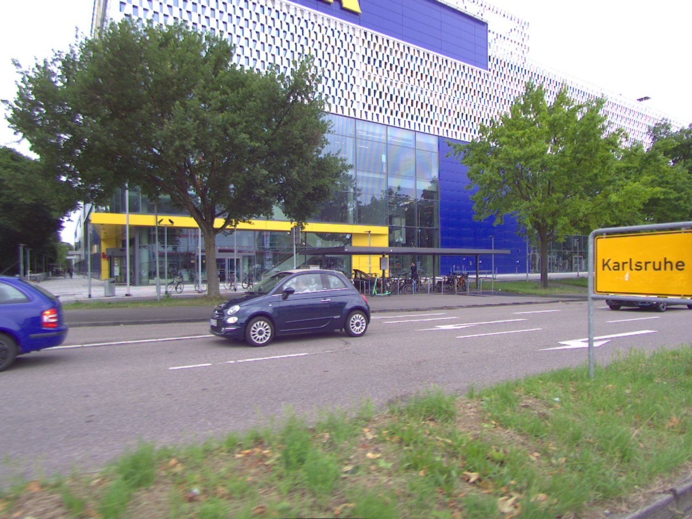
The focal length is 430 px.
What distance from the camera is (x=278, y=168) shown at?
16244 mm

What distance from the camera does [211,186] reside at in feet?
54.5

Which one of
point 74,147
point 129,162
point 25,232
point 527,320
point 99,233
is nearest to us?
point 527,320

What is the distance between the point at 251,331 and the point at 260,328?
18 cm

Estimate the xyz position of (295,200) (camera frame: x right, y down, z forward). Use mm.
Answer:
(-2472, -2782, 20708)

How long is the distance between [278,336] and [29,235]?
66.8 meters

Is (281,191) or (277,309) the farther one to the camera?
(281,191)

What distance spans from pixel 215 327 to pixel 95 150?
9679mm

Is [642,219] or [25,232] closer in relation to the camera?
[642,219]

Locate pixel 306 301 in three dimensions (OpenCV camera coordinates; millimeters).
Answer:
(-827, 836, 8846)

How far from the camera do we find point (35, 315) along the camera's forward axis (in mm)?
6258

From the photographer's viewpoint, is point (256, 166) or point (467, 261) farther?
point (467, 261)

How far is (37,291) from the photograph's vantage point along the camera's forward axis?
638cm

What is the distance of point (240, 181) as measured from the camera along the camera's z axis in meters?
17.2

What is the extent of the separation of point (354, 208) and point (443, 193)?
1232 centimetres

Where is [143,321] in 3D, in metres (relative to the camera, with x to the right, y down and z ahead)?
(-5.76, 1.69, 11.83)

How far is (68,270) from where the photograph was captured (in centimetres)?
6196

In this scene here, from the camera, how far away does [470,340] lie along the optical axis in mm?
8301

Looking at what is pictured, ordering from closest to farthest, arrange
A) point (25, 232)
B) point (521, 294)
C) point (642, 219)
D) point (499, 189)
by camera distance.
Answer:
point (521, 294) → point (499, 189) → point (642, 219) → point (25, 232)

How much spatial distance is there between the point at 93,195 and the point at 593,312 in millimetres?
19062

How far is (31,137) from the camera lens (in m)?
12.4

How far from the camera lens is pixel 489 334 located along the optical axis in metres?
9.14

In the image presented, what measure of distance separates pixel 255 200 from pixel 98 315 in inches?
253
